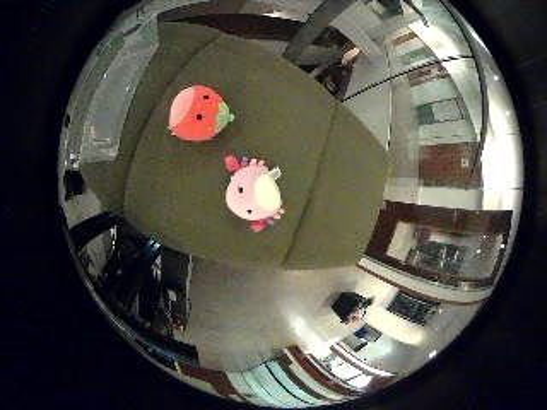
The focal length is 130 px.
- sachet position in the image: Sachet not visible
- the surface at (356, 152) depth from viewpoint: 0.553 m
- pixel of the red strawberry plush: (199, 113)
